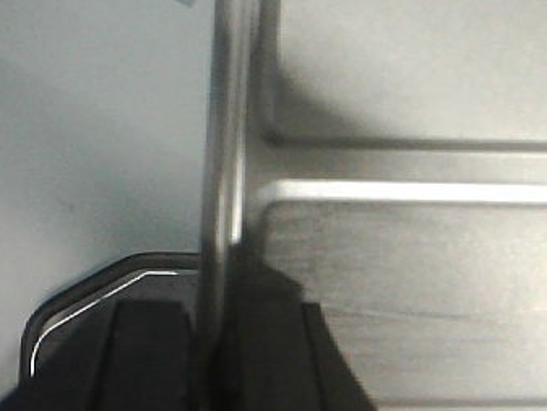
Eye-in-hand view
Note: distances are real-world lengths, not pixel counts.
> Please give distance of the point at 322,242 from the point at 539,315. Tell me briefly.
approx 4.4 cm
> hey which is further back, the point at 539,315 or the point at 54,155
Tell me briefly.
The point at 54,155 is further.
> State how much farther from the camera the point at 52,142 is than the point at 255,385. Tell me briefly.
The gap is 86.3 cm.
